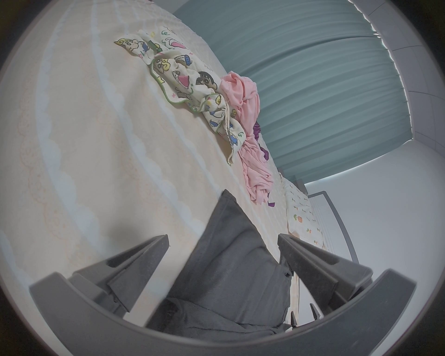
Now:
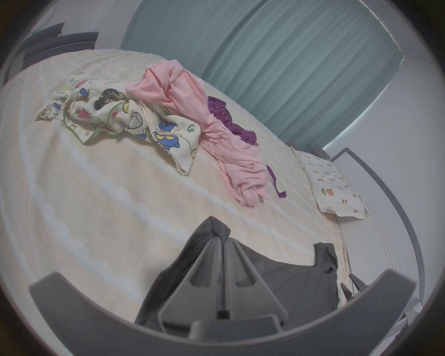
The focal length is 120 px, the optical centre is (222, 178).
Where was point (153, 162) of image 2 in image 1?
[215, 147]
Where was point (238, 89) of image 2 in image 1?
hidden
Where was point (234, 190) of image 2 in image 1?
[250, 187]
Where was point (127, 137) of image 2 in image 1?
[199, 117]
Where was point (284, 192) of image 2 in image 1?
[273, 203]
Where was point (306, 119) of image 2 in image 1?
[301, 155]
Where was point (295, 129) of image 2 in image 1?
[288, 159]
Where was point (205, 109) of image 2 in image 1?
[252, 126]
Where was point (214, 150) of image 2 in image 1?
[244, 155]
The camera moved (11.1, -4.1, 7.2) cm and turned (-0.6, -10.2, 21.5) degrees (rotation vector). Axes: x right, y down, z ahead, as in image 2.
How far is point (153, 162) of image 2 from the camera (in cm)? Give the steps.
Match in image 1: (215, 147)
Lens distortion: too large to triangulate
Estimated depth ≈ 16.8 cm
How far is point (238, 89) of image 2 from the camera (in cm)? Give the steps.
Match in image 1: hidden, so can't triangulate
Estimated depth ≈ 109.4 cm
